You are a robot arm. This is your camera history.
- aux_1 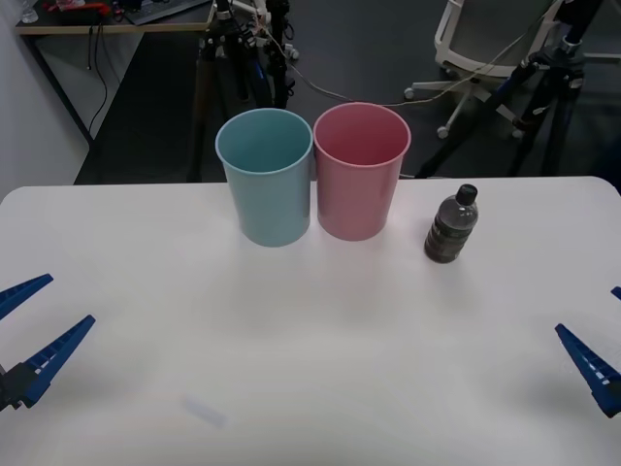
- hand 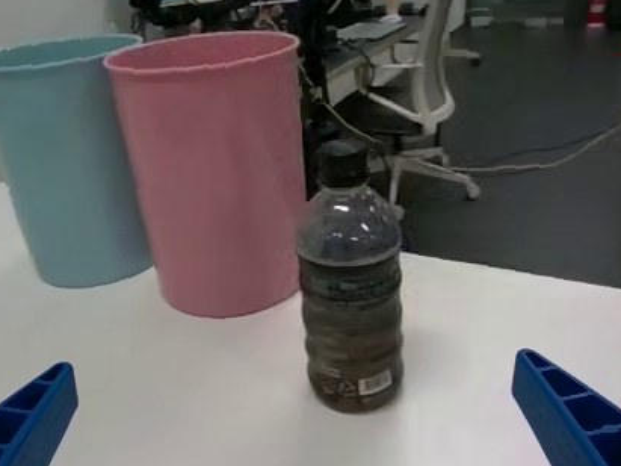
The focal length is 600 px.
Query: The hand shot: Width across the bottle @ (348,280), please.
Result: 65 mm.
